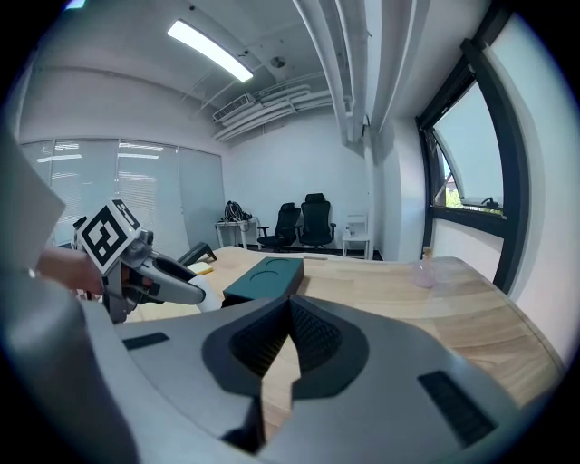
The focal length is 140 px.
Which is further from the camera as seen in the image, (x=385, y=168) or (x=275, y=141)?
(x=275, y=141)

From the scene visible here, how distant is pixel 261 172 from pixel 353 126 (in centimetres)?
204.1

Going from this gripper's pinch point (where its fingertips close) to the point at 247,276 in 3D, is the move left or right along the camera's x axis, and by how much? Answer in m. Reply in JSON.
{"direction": "left", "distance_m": 0.118}

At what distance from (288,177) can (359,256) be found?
80.57 inches

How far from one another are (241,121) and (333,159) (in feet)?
6.55

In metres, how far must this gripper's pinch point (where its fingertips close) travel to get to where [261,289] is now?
0.23

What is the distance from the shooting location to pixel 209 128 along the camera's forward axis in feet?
8.44

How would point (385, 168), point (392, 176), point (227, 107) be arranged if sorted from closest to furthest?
1. point (392, 176)
2. point (385, 168)
3. point (227, 107)

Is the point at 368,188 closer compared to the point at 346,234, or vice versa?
the point at 368,188

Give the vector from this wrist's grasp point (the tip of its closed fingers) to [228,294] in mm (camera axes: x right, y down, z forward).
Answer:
(-145, 109, 196)

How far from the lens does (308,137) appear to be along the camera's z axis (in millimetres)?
2373

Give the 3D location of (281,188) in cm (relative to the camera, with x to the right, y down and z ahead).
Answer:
(-19.1, -84.2, 278.9)

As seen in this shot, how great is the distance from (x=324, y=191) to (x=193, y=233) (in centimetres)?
279.1

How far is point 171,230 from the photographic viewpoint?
2126mm

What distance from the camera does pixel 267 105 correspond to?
2.03 metres

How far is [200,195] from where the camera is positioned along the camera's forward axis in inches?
103.91

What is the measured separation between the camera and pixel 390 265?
1.534 feet

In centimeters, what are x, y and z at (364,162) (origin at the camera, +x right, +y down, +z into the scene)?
(131.3, -117.9, 211.2)

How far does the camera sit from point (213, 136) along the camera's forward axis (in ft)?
8.60

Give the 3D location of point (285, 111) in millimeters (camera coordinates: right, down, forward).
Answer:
(-87, -2201, 2104)

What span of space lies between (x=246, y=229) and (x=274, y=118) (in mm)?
2371

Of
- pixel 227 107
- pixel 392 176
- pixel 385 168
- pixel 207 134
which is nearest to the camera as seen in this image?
pixel 392 176

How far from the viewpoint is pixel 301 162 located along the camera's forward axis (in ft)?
8.30

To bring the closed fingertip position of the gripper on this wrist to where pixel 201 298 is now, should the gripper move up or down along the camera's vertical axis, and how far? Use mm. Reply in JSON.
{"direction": "down", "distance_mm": 48}

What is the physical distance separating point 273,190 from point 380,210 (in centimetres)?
212.2

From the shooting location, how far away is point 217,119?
2.18 meters
